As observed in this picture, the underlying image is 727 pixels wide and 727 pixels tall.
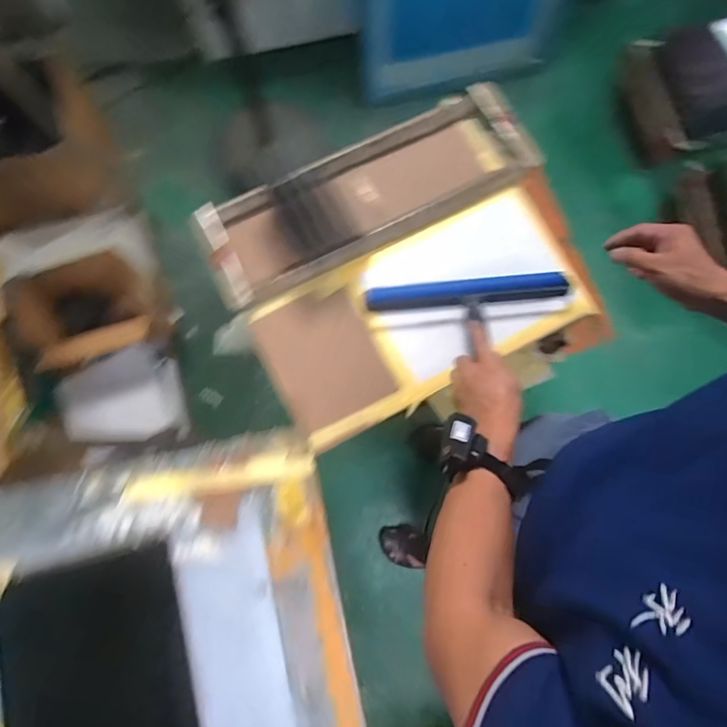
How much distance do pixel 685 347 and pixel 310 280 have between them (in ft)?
5.077

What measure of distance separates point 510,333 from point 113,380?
3.388ft

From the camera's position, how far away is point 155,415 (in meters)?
1.226

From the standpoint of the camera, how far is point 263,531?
1.753 feet

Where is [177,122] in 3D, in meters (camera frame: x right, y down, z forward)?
(-0.592, -0.768, 1.391)

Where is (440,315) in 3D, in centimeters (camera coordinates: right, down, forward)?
(11.9, -7.4, 67.1)

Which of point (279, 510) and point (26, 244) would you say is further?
point (26, 244)

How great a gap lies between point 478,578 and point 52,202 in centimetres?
161.2

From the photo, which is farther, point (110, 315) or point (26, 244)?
point (26, 244)

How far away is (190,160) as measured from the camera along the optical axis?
1.447 m

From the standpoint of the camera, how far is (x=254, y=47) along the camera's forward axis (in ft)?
4.432

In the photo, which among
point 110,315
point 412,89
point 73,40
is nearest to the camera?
point 110,315

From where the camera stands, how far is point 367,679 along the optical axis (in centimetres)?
128.9

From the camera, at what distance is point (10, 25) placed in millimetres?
1392

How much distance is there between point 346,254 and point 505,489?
420 millimetres

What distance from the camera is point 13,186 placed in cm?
129.5

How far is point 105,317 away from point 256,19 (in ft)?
3.137

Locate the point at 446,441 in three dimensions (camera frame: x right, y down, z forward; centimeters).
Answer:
(8.8, 8.3, 46.7)

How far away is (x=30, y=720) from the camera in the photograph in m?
0.513

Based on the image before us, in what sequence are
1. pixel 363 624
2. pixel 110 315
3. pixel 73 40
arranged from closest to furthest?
pixel 110 315 < pixel 363 624 < pixel 73 40

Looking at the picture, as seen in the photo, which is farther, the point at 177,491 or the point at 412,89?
the point at 412,89

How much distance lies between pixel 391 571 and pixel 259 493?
964 millimetres

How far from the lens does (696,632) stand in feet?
0.595
